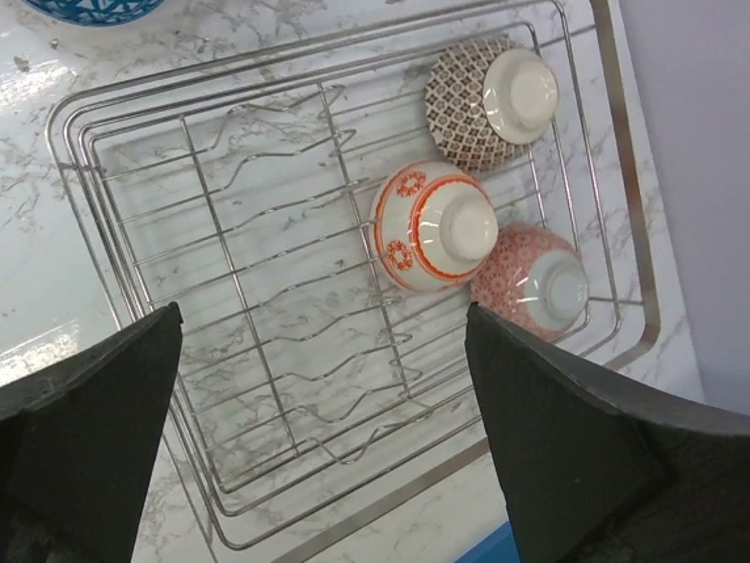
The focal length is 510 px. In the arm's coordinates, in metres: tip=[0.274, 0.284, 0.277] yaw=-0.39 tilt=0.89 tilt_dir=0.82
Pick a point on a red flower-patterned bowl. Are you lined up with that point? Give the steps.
Red flower-patterned bowl: pixel (433, 229)
Going straight down, the gripper lands at: (186, 260)
Gap right in the image ~ 0.168 m
Gap up in the image ~ 0.024 m
Image right, in the arm's axes = (cos(yaw), sin(yaw)) = (cos(-0.39), sin(-0.39)) = (0.925, -0.380)
Image up, in the arm's axes = (-sin(yaw), cos(yaw)) = (0.380, 0.925)
Move = gap right * image right + gap up * image up = 0.168 * (0.925, -0.380) + 0.024 * (0.380, 0.925) = (0.165, -0.042) m
Target = tip + move = (0.274, 0.284) + (0.165, -0.042) = (0.439, 0.242) m
Length of the move = sqrt(0.165**2 + (-0.042)**2) = 0.170 m
Lined up (within 0.02 m)? 0.170 >= 0.02, so no
